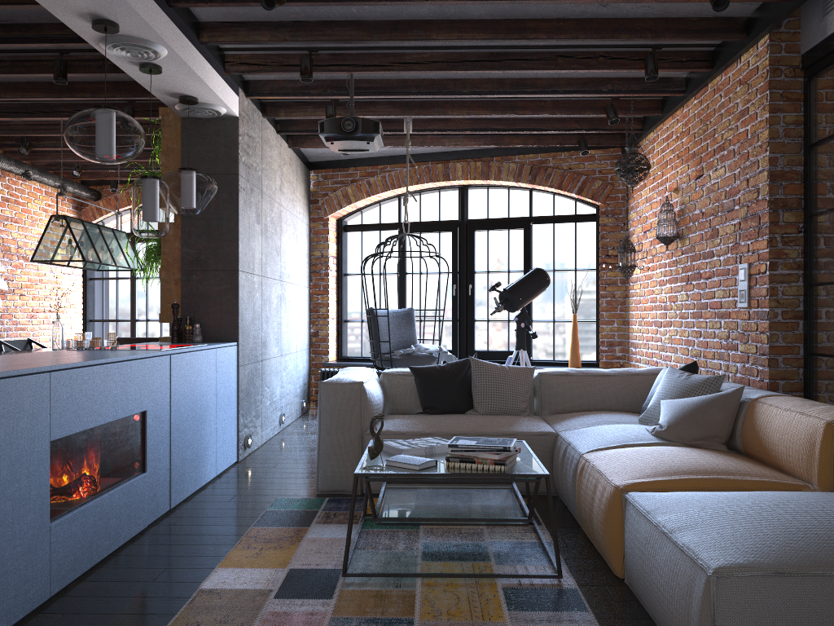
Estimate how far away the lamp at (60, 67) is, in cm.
464.0
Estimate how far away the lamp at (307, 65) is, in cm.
461.3
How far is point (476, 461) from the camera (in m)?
2.958
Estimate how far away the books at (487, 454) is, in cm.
299.1
